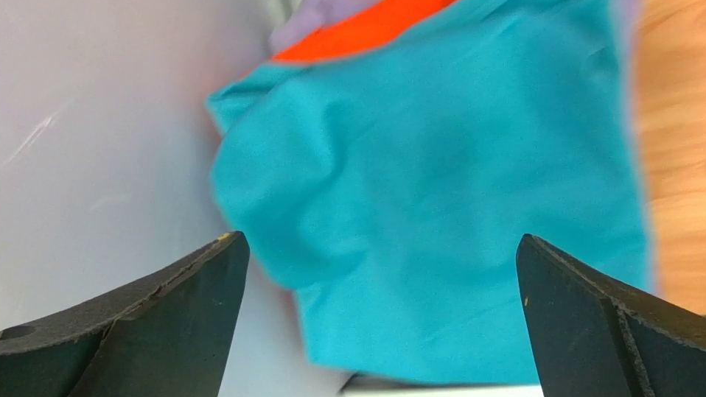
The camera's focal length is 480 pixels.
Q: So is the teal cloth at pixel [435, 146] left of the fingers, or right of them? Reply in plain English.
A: Relative to my fingers, the teal cloth at pixel [435, 146] is on my right.
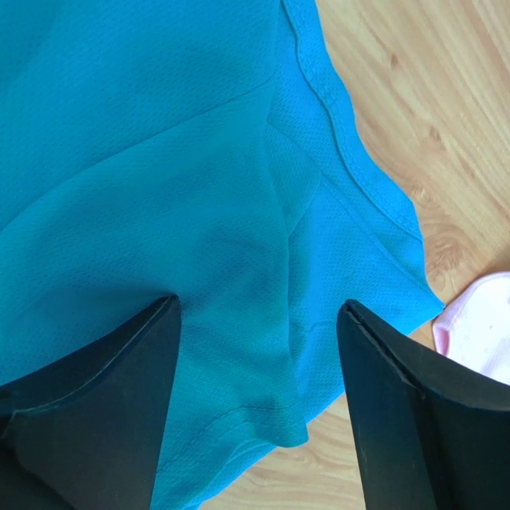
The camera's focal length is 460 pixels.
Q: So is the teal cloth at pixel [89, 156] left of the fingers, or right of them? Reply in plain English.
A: Relative to my fingers, the teal cloth at pixel [89, 156] is on my left.
